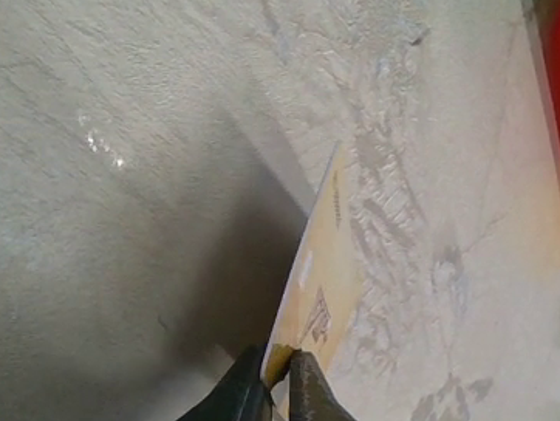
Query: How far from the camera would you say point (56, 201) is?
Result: Depth: 0.116 m.
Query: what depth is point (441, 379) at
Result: Close to 0.266 m.
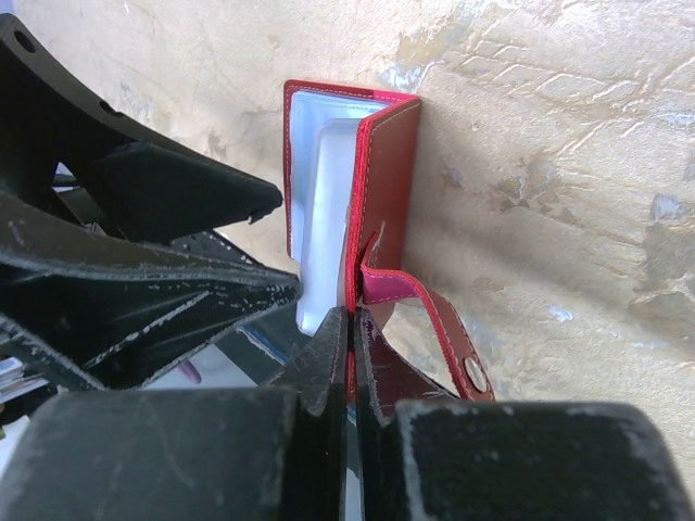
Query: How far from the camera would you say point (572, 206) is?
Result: Depth: 0.153 m.
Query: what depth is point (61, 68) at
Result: Close to 0.158 m.
